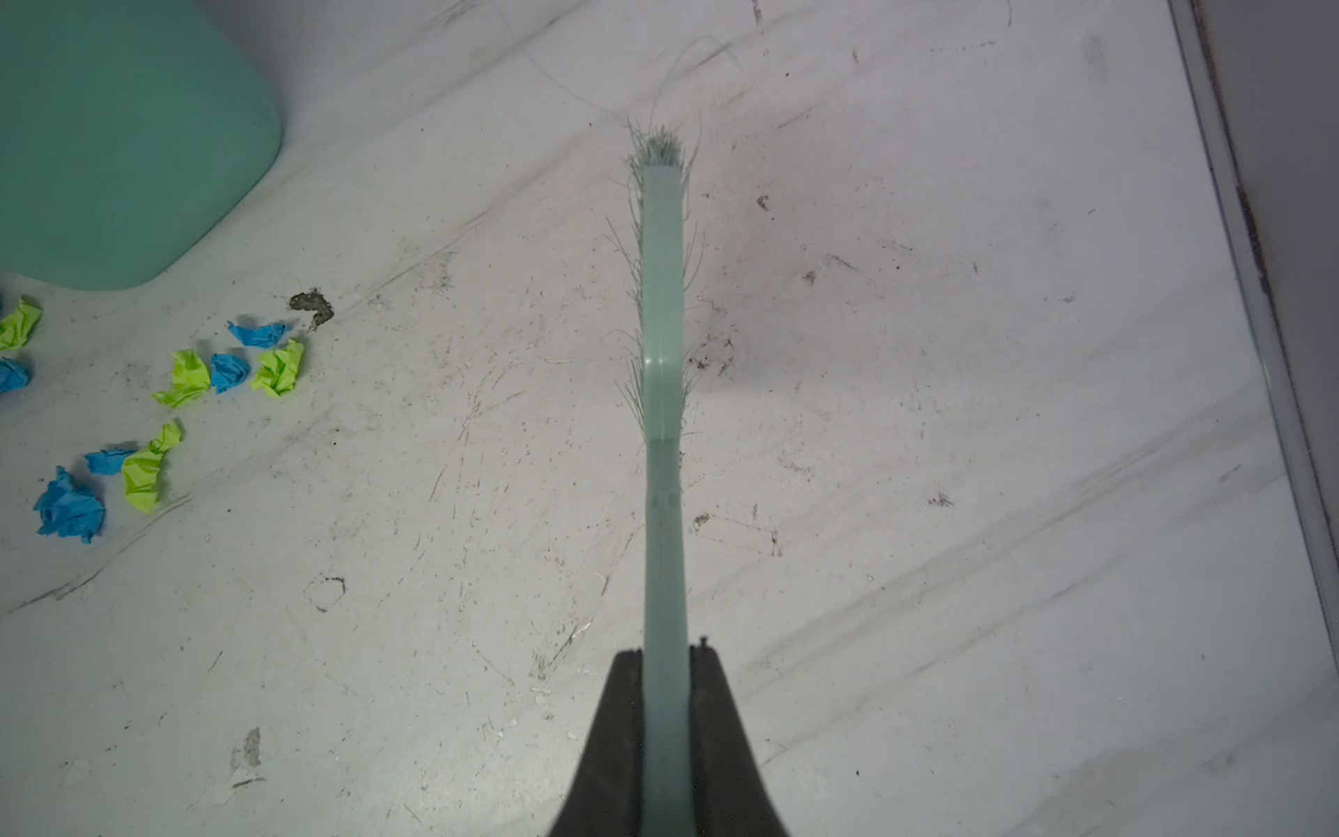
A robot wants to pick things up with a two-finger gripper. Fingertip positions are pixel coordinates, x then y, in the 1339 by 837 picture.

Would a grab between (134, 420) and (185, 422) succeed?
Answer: No

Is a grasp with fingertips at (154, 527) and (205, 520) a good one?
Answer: No

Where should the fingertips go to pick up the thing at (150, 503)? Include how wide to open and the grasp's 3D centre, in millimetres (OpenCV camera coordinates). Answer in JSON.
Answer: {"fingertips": [[115, 484], [191, 470]], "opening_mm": 49, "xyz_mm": [-314, 42, 290]}

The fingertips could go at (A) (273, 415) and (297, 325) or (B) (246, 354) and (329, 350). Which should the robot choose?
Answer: A

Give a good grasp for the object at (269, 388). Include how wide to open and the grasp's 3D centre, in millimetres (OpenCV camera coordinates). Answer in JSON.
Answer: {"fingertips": [[250, 372], [321, 368]], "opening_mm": 46, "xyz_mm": [-238, -20, 298]}

